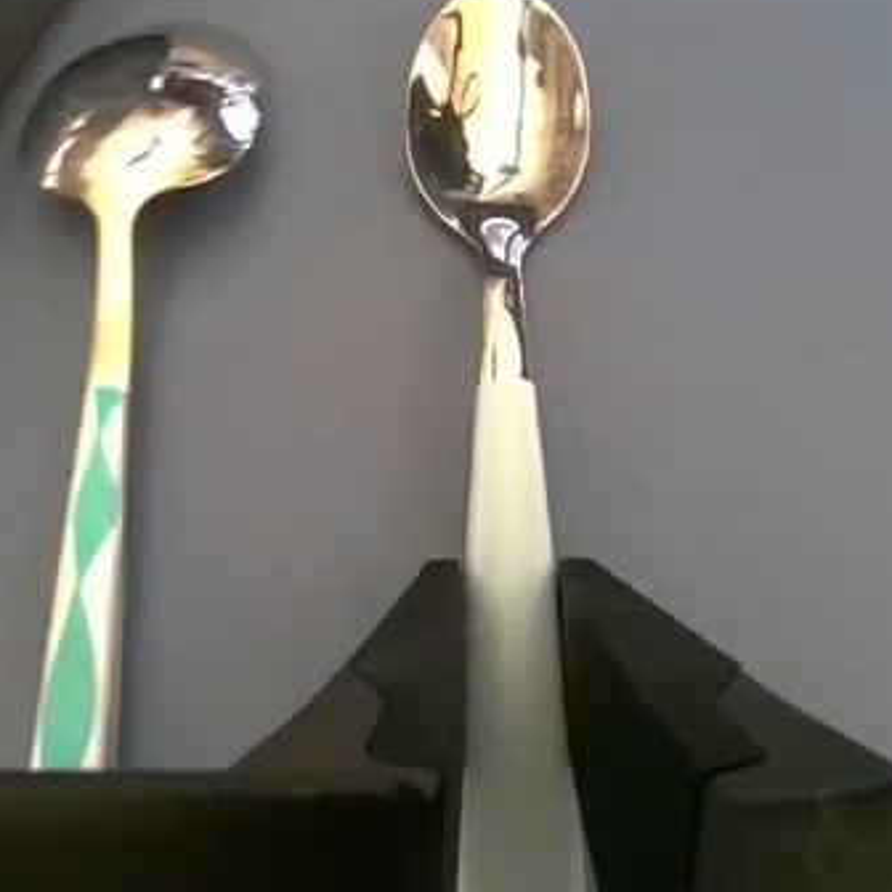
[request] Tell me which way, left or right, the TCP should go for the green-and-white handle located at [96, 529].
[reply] I'd say left.
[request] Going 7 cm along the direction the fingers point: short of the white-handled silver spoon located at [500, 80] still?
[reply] Nope.
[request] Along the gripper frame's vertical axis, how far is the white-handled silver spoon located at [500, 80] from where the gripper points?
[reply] You'd move 6.2 cm up.
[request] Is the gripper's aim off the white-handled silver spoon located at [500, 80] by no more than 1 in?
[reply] Nope.
